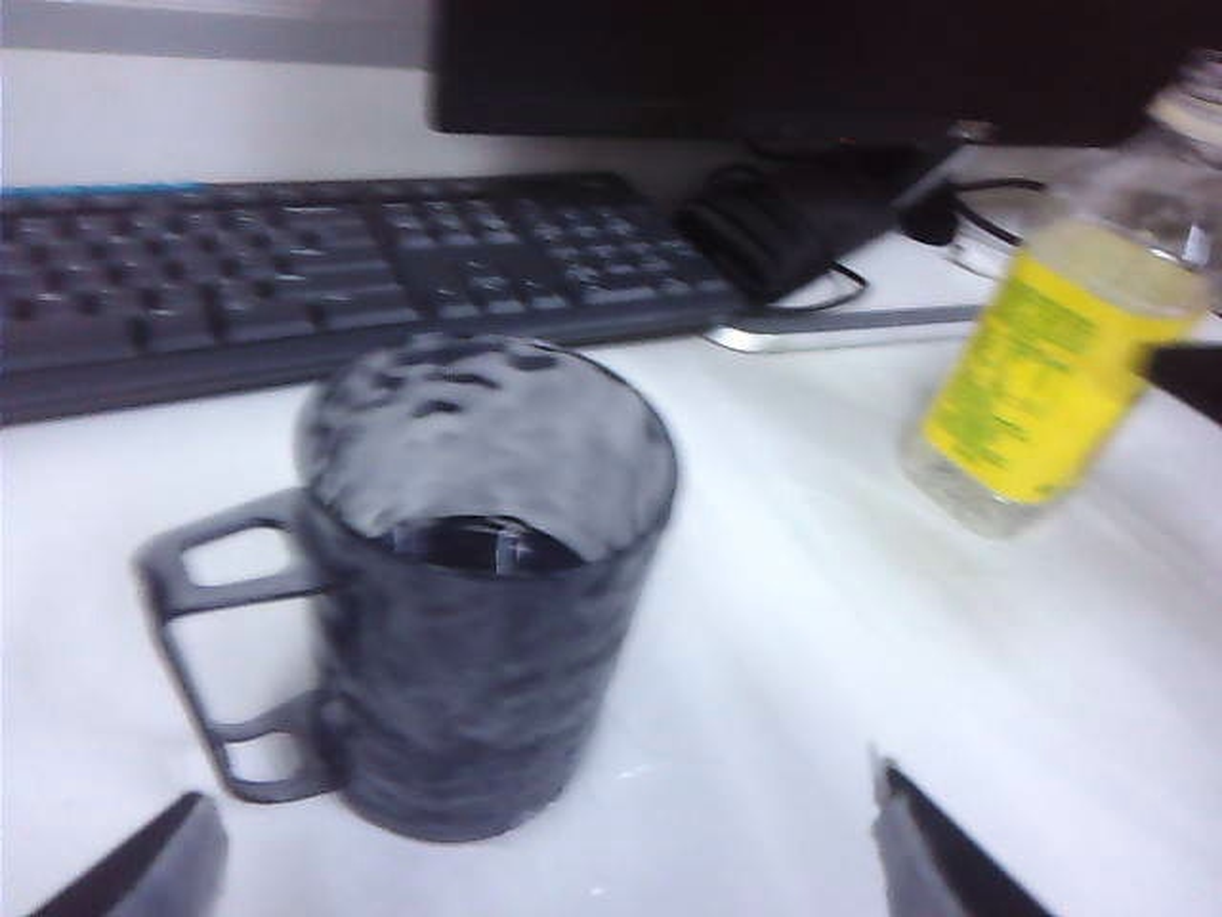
Exchanging the bottle at x=1114, y=277 with the cup at x=472, y=524, does the bottle at x=1114, y=277 travel toward the image's left or right side?
A. right
B. left
Answer:
B
If this photo were printed across a two-page spread, which page would the bottle at x=1114, y=277 be on, right or left?
A. right
B. left
Answer:
A
A caption banner slides in from one edge of the photo. From which edge, bottom or top, must it come to cover the bottle at x=1114, y=277 before the cup at x=472, y=524?
A. top
B. bottom
Answer:
A
